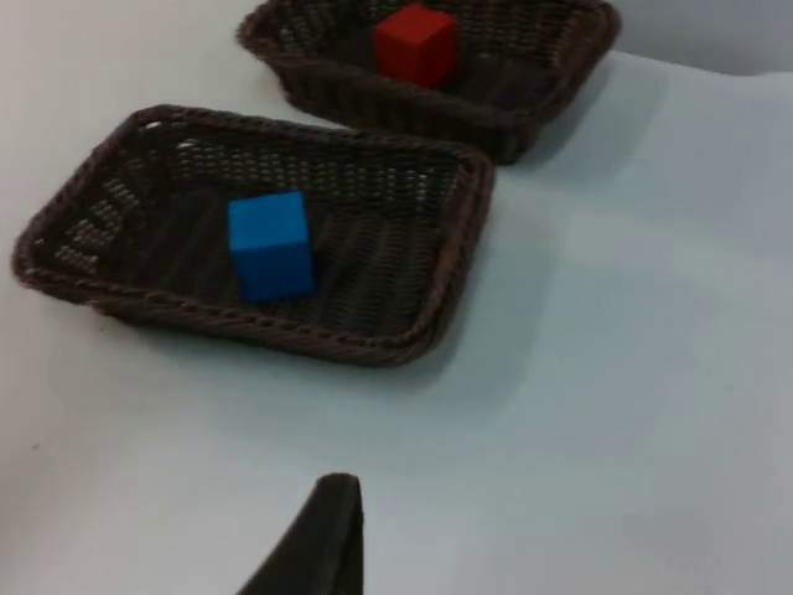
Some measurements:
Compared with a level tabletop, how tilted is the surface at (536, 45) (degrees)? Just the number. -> 71
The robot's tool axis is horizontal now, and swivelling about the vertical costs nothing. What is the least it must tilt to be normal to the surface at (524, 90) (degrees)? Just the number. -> 89
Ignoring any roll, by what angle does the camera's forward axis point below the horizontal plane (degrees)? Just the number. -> 47
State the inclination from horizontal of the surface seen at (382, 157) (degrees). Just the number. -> 72
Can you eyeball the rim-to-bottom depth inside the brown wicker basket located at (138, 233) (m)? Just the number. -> 0.05
